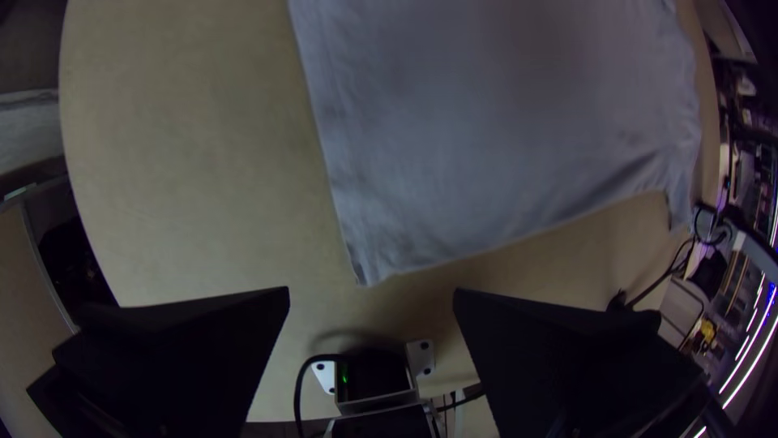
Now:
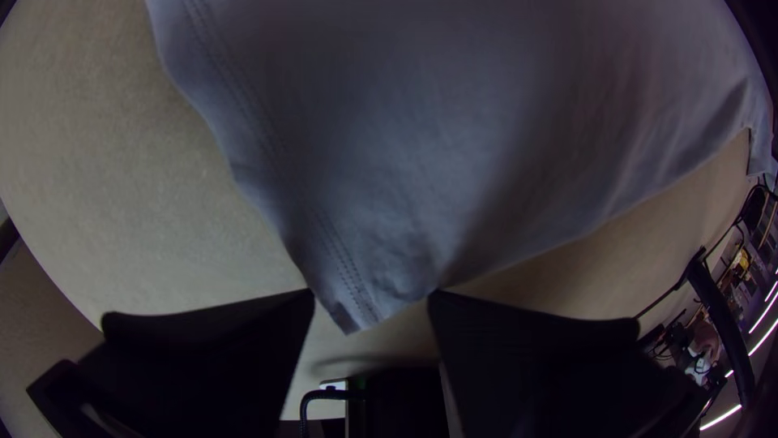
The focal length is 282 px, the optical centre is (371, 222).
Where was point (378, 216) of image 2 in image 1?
[388, 219]
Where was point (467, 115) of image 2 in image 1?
[431, 179]
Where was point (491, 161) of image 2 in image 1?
[440, 200]
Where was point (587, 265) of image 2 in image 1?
[502, 276]
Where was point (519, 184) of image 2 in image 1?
[453, 213]
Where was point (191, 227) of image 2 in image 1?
[286, 209]
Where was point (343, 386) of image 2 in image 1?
[332, 360]
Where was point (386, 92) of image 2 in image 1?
[402, 165]
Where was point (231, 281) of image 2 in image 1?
[294, 249]
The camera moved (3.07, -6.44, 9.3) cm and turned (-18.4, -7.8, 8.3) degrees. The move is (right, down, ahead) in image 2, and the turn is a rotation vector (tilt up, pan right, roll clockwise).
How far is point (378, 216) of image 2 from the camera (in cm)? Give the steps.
In image 1: (388, 219)
Lens distortion: small
Corrected for the turn = (388, 219) rotated by (18.4, 7.8, -8.3) degrees = (422, 118)
Shift in y = 118 − 216 = -98 px
Pixels from centre = 118 − 222 = -104 px
Depth = (focal length × move down − pixels from centre × move ahead) / shift = (282 × (-6.44) − (-104) × 9.3) / (-98) = (-1816.08 − (-967.2)) / (-98) = -848.88 / (-98) = 8.7 cm
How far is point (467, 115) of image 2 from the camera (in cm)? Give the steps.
In image 1: (431, 179)
Lens distortion: too large to triangulate
Depth by eye ≈ 7.0 cm
